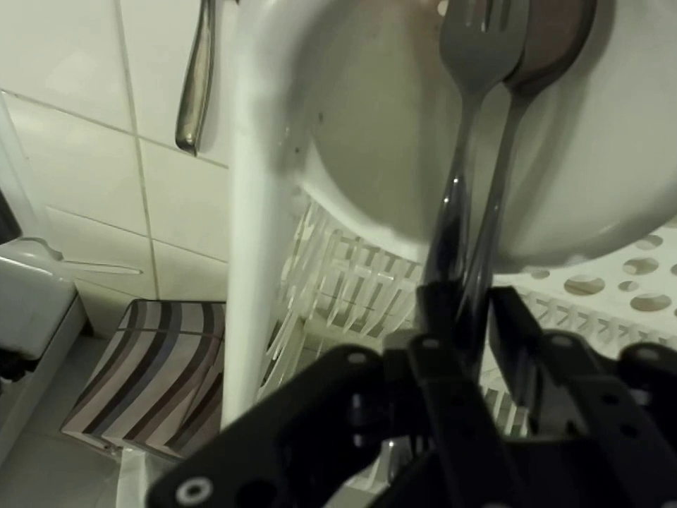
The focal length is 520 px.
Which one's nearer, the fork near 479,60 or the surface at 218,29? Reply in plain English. The fork near 479,60 sits closer.
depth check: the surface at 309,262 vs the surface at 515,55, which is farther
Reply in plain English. My answer is the surface at 309,262.
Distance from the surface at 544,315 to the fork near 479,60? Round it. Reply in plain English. Roughly 24 centimeters in a straight line.
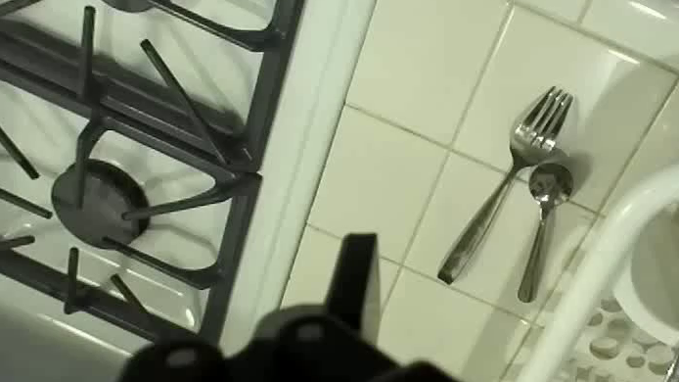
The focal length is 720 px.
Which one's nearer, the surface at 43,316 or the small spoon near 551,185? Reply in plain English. The small spoon near 551,185 sits closer.
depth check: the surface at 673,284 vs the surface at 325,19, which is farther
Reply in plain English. My answer is the surface at 325,19.
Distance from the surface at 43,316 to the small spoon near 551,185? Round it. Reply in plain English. Roughly 53 centimeters in a straight line.
